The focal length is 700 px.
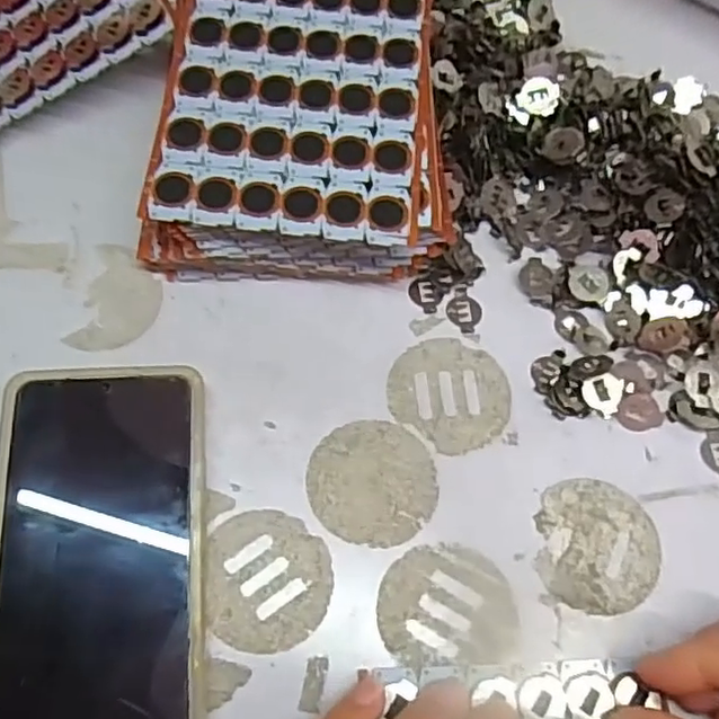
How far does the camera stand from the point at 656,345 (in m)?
0.33

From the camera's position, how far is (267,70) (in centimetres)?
32.8

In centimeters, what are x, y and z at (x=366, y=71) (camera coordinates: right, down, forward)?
(0.3, -13.4, 33.4)

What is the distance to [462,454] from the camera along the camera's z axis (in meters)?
0.30

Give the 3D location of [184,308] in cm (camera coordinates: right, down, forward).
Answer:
(-8.2, -2.3, 32.0)

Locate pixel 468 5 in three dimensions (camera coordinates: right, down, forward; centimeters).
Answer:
(5.8, -19.3, 39.6)

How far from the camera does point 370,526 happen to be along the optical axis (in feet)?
0.94

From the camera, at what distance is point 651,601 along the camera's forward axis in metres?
0.29

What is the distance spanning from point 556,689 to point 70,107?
0.35 m

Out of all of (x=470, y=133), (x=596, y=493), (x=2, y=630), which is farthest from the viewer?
(x=470, y=133)

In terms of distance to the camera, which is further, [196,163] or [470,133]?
[470,133]

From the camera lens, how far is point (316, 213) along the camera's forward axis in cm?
29.7

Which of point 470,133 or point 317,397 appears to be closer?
point 317,397

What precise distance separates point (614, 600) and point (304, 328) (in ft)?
0.57

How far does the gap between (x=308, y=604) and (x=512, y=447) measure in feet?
0.36

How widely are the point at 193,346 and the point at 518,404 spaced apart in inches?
5.82

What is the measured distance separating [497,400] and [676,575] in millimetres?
101

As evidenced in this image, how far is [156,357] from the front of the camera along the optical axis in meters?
0.31

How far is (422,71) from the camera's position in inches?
13.23

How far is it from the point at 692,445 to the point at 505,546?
0.320 feet

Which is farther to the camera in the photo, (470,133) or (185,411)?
(470,133)

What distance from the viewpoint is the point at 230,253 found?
12.09 inches

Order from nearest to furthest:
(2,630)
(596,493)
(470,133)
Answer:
(2,630) → (596,493) → (470,133)
